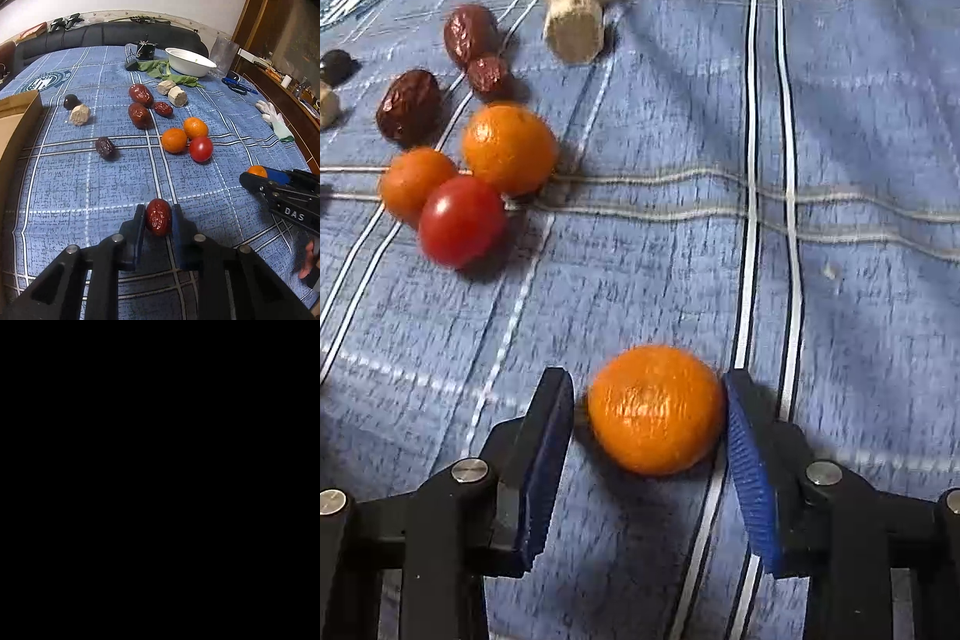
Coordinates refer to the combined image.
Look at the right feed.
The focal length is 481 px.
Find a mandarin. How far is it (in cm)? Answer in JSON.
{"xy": [653, 409], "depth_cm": 10.0}
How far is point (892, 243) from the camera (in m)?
0.139
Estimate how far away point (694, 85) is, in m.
0.189
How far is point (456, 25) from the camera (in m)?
0.215
